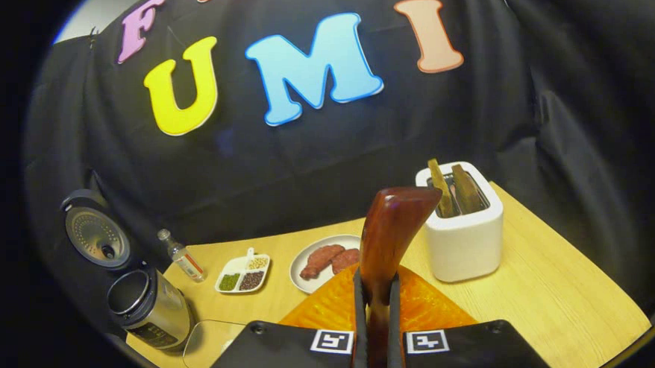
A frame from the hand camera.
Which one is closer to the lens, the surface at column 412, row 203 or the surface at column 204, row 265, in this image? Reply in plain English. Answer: Should be the surface at column 412, row 203.
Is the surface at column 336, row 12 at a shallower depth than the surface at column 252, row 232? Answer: Yes
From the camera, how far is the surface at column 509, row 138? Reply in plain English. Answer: The camera is 0.599 metres from the surface at column 509, row 138.
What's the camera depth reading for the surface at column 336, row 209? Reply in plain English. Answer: 0.770 metres from the camera.
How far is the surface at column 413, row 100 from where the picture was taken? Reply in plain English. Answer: The camera is 0.619 metres from the surface at column 413, row 100.
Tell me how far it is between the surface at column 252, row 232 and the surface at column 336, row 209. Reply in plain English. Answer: Approximately 0.328 metres.
